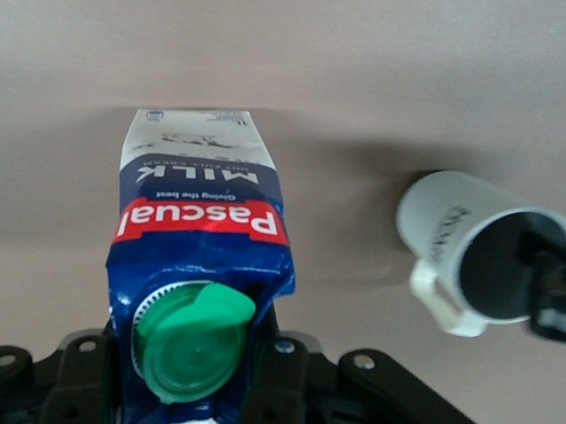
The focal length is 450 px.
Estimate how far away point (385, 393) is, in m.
0.097
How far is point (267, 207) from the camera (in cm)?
14.5
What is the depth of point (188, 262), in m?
0.116
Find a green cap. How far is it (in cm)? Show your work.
Position in the image: (191, 332)
Edges: (195, 284), (195, 399)
Apparent span = 399 - 284 = 115 px
Real span: about 3.1 cm
Distance from the camera = focal length * real span / apparent span = 450 * 3.1 / 115 = 12.1 cm
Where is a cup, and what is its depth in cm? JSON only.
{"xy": [471, 233], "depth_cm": 27.7}
